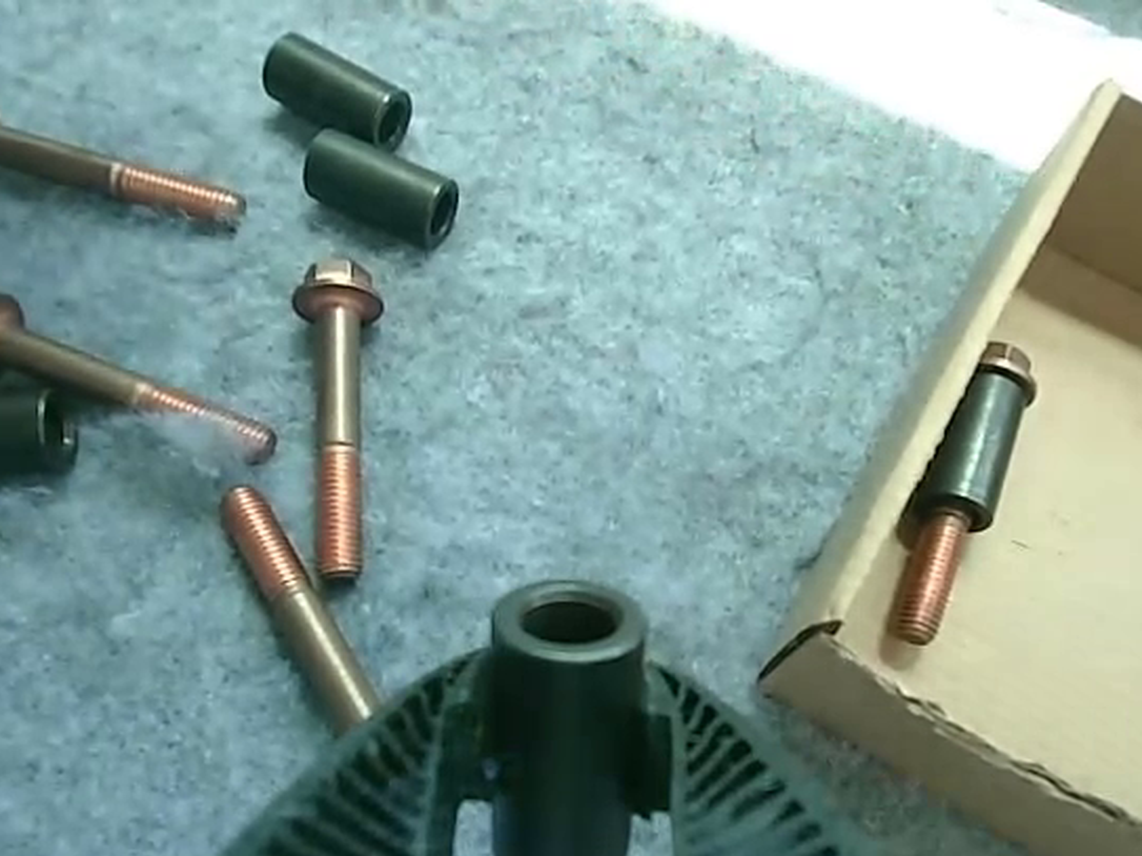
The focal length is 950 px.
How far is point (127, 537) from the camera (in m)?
0.205
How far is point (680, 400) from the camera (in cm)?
23.1
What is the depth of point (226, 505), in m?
0.205
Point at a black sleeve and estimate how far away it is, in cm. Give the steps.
Pixel: (566, 768)
Edges: (488, 741), (647, 727)
Size in pixels = √((647 - 488)² + (741 - 727)²) = 160 px
Physical size ≈ 1.9 cm
Distance from the camera = focal length · physical size / size in pixels = 950 · 1.9 / 160 = 11.3 cm
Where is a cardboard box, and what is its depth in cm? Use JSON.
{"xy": [1138, 610], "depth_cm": 22.0}
